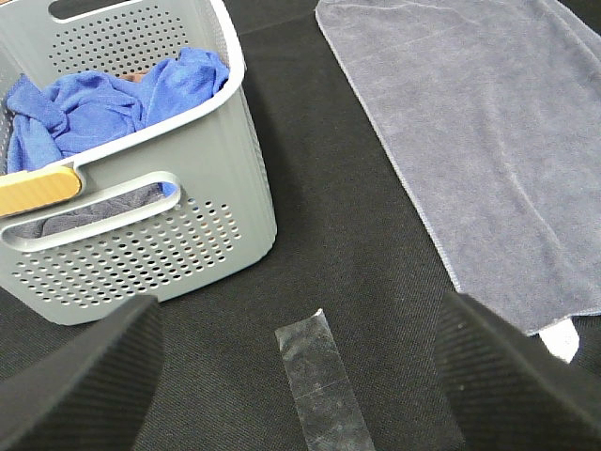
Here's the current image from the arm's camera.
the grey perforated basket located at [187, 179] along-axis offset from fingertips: 21.1 cm
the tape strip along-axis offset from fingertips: 18.3 cm
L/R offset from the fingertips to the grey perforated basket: 7.5 cm to the left
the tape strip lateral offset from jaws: 1.9 cm to the right
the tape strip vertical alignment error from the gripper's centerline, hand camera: 18.8 cm down
